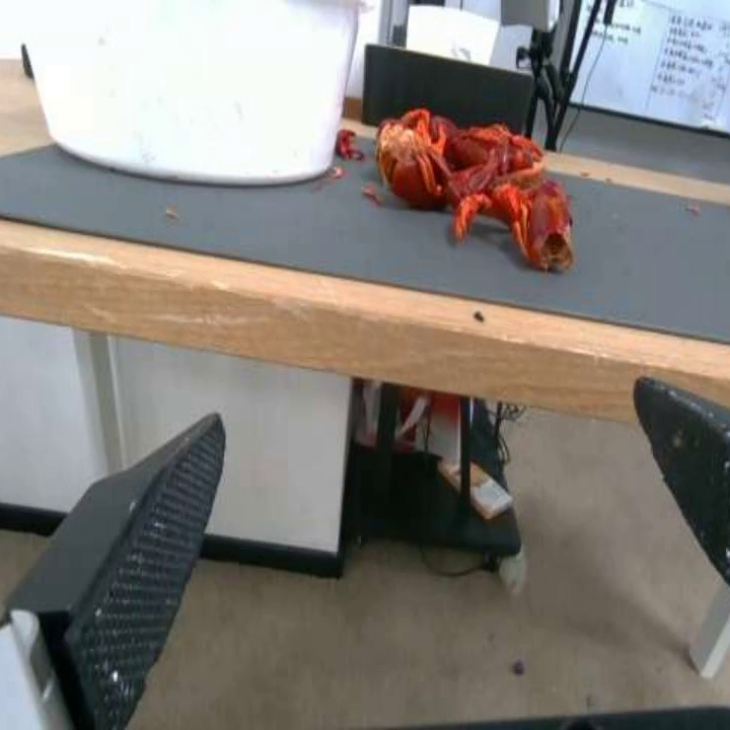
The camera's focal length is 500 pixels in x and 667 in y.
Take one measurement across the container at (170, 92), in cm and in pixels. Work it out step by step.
True size ≈ 18.2 cm
Opposite edges: (38, 92), (344, 92)
Size in the image = 344 − 38 = 306 px
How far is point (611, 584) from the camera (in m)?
1.239
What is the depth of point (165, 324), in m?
0.191
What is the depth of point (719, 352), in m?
0.206
